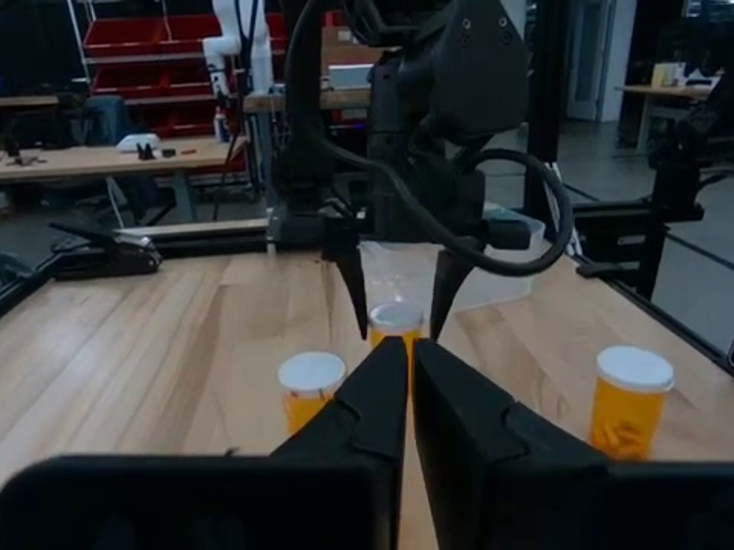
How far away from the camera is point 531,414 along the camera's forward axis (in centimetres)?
7.0

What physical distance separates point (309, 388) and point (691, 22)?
5.367 meters

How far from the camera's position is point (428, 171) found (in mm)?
310

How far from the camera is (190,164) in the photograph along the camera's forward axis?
7.021 feet

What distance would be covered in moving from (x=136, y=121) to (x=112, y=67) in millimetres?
699

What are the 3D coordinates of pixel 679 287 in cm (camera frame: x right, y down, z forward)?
(156.9, 6.5, 245.4)

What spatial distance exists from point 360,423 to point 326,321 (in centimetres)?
46.8

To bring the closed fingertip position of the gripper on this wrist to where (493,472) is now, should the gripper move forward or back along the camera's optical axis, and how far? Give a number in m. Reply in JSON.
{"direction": "back", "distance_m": 0.051}

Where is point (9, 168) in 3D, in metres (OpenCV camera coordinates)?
(-1.652, -0.492, 2.285)

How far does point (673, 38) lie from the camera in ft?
14.369

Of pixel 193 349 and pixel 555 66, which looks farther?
pixel 555 66

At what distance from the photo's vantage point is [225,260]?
2.356 ft

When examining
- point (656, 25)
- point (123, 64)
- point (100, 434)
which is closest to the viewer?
point (100, 434)

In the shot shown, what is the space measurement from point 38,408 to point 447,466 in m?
0.445

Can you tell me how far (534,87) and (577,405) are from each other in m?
0.464

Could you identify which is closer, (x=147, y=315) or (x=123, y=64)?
(x=147, y=315)

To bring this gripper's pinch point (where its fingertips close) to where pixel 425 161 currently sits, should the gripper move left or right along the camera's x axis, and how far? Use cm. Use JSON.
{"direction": "right", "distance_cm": 2.6}

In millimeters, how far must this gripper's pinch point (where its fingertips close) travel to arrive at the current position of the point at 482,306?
449

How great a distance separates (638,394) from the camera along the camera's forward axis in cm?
30.3

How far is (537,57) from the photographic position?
0.651m

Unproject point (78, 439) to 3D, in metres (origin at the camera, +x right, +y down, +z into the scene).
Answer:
(-0.216, 0.123, 0.368)

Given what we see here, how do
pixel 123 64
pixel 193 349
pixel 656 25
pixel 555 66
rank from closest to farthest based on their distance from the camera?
pixel 193 349 → pixel 555 66 → pixel 123 64 → pixel 656 25

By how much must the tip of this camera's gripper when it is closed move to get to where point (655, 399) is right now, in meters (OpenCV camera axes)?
(0.169, 0.058, 0.195)

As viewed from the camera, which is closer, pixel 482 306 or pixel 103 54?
pixel 482 306

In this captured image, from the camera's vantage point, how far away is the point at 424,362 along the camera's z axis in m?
0.091

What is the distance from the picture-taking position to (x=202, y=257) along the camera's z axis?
738 mm

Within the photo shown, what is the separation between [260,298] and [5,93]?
13.899 feet
